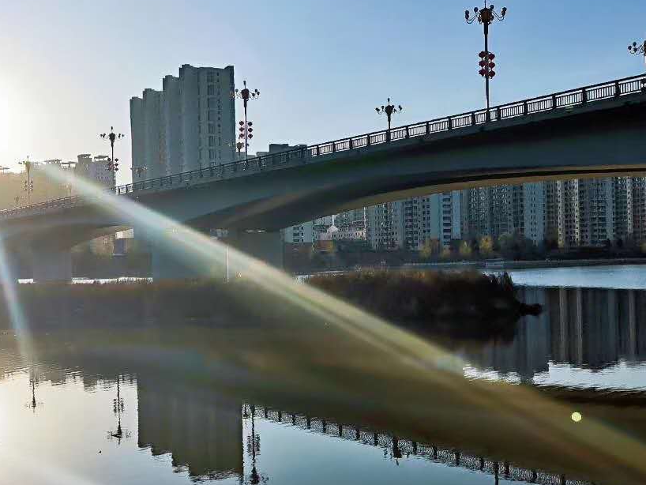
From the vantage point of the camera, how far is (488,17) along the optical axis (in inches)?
2298

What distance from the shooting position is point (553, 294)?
65.7 meters

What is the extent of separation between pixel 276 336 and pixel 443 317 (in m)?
10.9

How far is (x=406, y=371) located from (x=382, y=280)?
21742mm

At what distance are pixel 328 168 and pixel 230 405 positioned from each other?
4242cm

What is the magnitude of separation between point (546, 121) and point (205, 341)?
2377 centimetres

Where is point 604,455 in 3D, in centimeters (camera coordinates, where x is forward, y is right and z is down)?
(1551, 518, 394)

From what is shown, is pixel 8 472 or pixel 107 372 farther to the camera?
pixel 107 372

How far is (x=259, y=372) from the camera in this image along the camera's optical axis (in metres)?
27.7

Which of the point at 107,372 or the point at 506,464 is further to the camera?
the point at 107,372

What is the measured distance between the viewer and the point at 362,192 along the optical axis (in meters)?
66.2

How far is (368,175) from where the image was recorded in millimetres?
60475

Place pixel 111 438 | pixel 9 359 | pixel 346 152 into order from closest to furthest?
pixel 111 438 < pixel 9 359 < pixel 346 152

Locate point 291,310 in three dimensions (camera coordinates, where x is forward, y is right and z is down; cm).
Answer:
(4677, -179, 389)

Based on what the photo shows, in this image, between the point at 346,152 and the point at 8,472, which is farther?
the point at 346,152

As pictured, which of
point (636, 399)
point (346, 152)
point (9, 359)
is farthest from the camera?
point (346, 152)

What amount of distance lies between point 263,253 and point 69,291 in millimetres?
31074

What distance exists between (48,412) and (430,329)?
906 inches

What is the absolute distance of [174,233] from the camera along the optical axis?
78.0 metres

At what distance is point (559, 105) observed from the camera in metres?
47.0

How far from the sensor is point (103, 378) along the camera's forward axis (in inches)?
1066

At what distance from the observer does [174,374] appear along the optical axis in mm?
27613

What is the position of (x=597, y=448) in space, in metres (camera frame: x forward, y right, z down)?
(16.10, 5.25, 3.95)
